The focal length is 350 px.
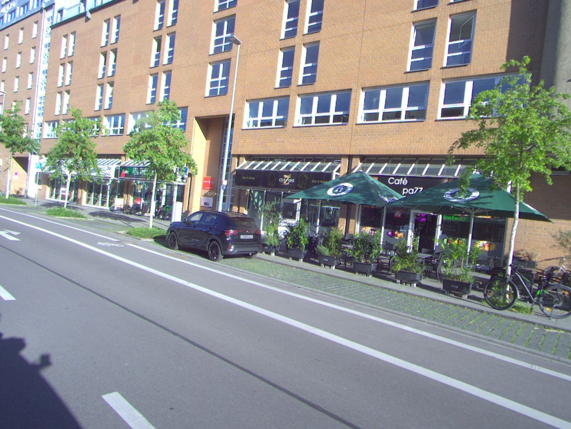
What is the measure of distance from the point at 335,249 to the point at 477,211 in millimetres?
4614

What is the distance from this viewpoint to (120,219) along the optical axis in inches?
927

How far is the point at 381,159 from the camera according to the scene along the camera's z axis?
1780 centimetres

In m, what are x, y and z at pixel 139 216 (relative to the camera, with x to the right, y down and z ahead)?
(-11.69, 0.17, 28.78)

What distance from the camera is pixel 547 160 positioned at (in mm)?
8951

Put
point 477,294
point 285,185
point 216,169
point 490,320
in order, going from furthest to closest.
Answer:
1. point 216,169
2. point 285,185
3. point 477,294
4. point 490,320

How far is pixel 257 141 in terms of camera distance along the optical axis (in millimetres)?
21424

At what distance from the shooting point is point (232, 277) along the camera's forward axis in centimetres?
927

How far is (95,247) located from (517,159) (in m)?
12.7

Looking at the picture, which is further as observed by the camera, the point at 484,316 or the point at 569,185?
the point at 569,185

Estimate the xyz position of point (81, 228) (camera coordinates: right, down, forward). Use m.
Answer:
(-9.76, 0.68, 17.24)

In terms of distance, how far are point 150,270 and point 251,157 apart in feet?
48.6

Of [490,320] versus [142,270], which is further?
[142,270]

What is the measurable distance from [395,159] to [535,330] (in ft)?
38.1

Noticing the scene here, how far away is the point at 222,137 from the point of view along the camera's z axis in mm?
25143

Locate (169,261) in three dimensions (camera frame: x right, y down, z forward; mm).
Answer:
(-3441, 1346, 10587)

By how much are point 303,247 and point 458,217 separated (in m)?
7.95

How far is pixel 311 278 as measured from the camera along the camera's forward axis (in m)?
10.2

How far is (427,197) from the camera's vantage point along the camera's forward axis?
10.5 m

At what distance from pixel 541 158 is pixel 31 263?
443 inches

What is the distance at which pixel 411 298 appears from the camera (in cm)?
867

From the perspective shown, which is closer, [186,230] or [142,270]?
[142,270]

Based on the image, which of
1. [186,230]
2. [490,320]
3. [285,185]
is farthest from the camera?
[285,185]
